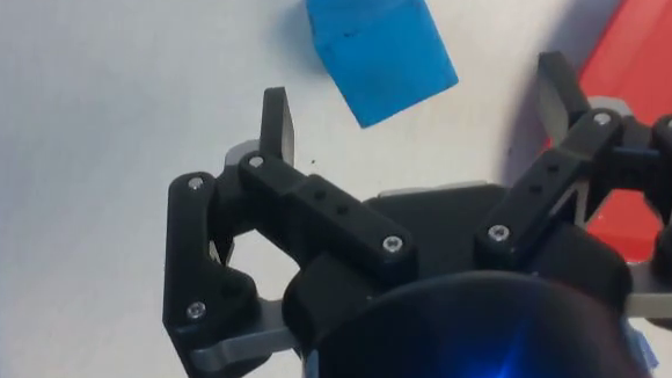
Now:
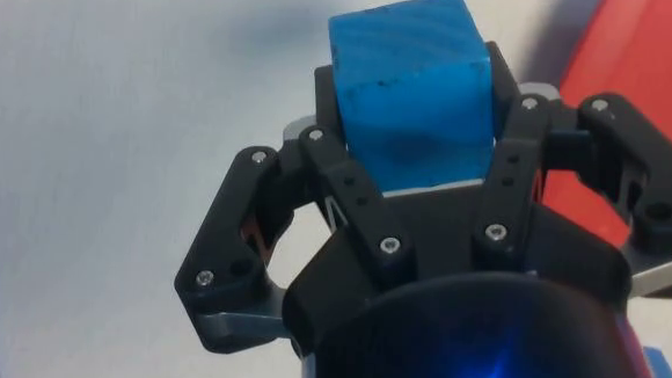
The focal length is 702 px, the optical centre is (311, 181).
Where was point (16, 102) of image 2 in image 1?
[31, 75]
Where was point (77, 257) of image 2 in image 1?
[83, 231]
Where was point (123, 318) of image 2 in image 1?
[125, 290]
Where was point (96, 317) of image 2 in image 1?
[98, 289]
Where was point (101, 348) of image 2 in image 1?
[101, 319]
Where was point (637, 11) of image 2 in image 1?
[656, 9]
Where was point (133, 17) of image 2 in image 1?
out of view
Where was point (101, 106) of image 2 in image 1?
[118, 81]
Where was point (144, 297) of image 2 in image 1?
[147, 271]
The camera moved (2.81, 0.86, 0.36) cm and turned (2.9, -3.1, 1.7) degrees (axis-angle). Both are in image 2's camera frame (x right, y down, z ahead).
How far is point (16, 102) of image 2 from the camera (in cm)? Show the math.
Match in image 1: (31, 75)
Lens distortion: small
With the camera's turn undone = (31, 75) rotated by (-2.9, 3.1, -1.7) degrees = (73, 120)
Shift in x = 73 - 16 = 57 px
Pixels from centre = 73 - 311 = -238 px
Depth = (focal length * move right - pixels from centre * move ahead) / shift = (702 * 2.81 - (-238) * 0.36) / 57 = (1972.62 - (-85.68)) / 57 = 2058.3 / 57 = 36.1 cm
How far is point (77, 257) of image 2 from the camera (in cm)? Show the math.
Match in image 1: (83, 231)
Lens distortion: small
With the camera's turn undone = (83, 231) rotated by (-2.9, 3.1, -1.7) degrees = (125, 272)
Shift in x = 125 - 77 = 48 px
Pixels from centre = 125 - 311 = -186 px
Depth = (focal length * move right - pixels from centre * move ahead) / shift = (702 * 2.81 - (-186) * 0.36) / 48 = (1972.62 - (-66.96)) / 48 = 2039.58 / 48 = 42.5 cm
